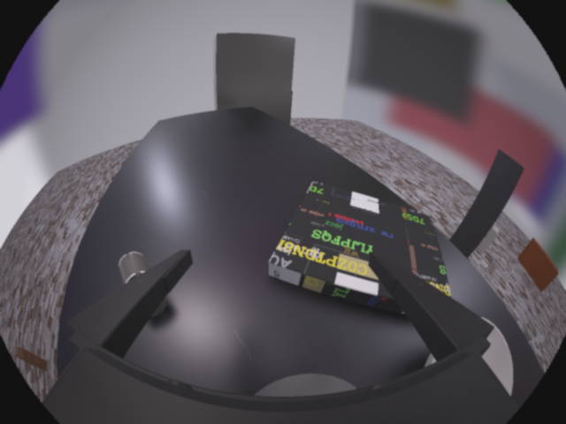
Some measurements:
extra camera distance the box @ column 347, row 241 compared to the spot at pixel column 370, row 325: 5.1 cm
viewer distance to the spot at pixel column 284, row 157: 40.8 cm
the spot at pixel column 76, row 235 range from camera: 110.0 cm
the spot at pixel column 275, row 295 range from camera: 16.6 cm
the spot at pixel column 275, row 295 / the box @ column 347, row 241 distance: 9.2 cm
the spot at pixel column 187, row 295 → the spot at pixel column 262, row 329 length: 7.9 cm
